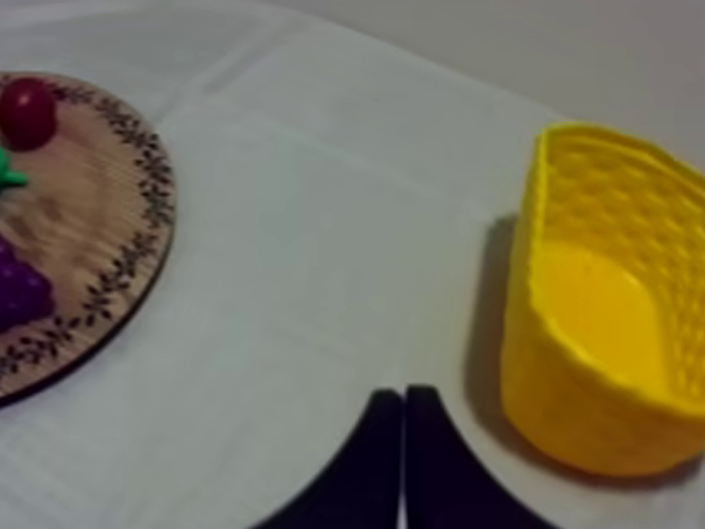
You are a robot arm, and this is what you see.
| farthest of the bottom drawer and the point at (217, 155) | no bottom drawer in this image |
